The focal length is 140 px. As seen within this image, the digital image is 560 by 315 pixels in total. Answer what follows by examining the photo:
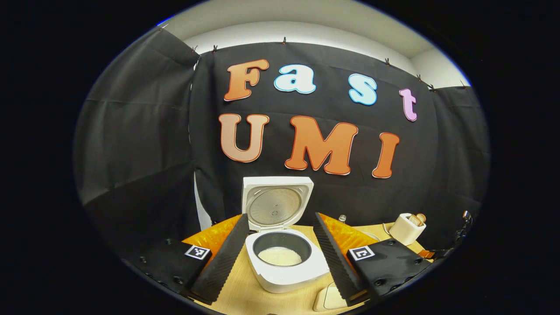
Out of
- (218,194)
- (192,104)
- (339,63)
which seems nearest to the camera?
(339,63)

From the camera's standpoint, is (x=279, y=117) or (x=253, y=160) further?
(x=253, y=160)

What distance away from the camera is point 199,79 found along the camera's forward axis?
2.406ft

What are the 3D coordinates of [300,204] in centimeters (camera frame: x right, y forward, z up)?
(7.7, 48.7, -19.0)

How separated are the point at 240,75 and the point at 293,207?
0.871 meters

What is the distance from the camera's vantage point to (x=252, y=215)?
436mm

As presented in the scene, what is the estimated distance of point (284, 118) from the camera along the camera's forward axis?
2.306ft

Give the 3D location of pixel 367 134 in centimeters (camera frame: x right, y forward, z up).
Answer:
(47.1, 63.7, 15.5)

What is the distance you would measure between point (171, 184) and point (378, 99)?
1317 mm

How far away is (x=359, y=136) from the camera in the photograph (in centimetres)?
64.9

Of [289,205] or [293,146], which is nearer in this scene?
[289,205]

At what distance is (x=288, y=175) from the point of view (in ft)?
2.488

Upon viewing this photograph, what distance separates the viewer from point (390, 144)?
0.608 m

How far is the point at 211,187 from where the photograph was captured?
0.918 m

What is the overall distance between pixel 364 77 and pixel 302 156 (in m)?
0.664

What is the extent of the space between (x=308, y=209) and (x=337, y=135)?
50.9 centimetres

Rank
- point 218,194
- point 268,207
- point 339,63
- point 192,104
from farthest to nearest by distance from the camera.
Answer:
point 218,194
point 192,104
point 339,63
point 268,207

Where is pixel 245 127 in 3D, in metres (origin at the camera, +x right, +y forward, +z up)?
(-0.195, 0.754, 0.205)

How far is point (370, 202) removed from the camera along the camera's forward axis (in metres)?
0.699

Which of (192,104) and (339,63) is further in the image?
(192,104)

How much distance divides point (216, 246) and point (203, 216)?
3.702 feet

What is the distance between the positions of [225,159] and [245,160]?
14.6cm

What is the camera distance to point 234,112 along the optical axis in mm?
749
